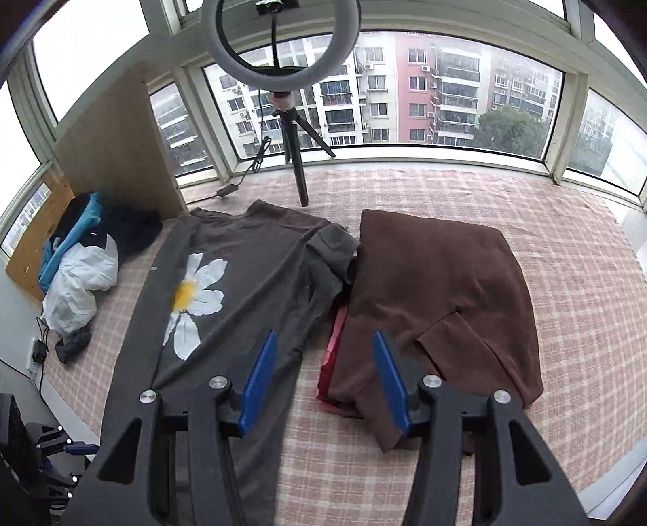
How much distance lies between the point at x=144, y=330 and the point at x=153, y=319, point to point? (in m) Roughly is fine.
0.03 meters
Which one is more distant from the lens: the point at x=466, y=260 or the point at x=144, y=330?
The point at x=144, y=330
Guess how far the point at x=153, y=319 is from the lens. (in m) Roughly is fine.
0.35 meters
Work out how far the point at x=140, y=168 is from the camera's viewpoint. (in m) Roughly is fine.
0.45 meters
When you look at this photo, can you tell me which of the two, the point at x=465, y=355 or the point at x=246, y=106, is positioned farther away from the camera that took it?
The point at x=246, y=106
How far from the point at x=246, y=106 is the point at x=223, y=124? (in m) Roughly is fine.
0.08 meters
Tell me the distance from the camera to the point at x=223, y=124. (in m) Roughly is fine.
0.50 meters
